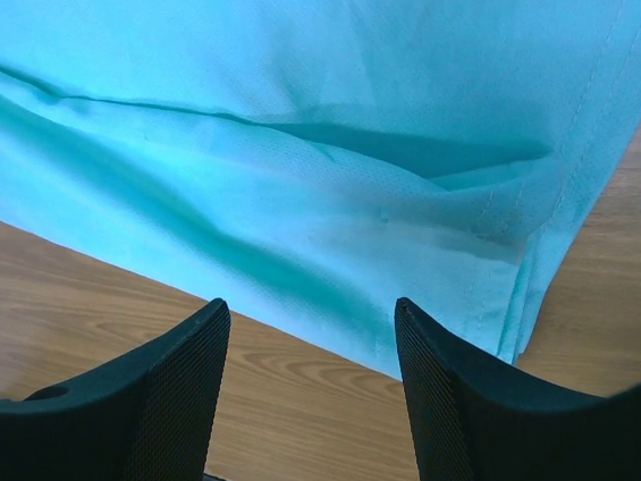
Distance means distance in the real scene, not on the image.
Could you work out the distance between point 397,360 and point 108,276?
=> 7 inches
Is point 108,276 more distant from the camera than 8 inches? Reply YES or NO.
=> YES
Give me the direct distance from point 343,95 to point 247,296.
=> 4 inches
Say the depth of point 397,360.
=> 8 inches
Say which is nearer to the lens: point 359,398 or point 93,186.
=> Point 93,186
